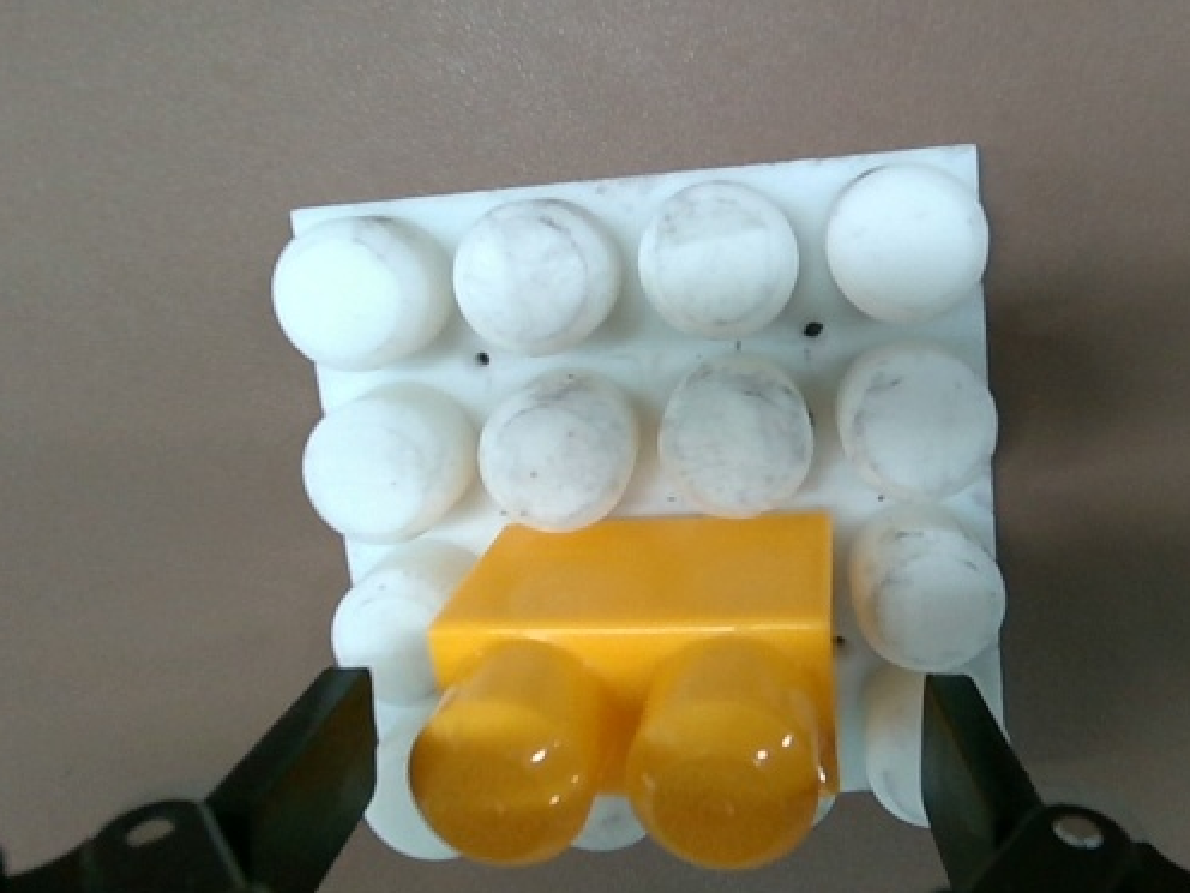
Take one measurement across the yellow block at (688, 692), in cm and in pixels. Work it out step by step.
True span: about 5.8 cm
Edges: (445, 697), (834, 689)
Apparent span = sqrt((834 - 445)^2 + (697 - 689)^2) = 389 px
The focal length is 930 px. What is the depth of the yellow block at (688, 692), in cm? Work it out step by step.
Distance = focal length * true span / apparent span = 930 * 5.8 / 389 = 13.9 cm
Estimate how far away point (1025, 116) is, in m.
0.172
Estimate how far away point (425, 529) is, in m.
0.170
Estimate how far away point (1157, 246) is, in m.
0.175
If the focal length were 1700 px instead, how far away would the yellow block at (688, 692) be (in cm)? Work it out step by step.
Distance = focal length * true span / apparent span = 1700 * 5.8 / 389 = 25.3 cm
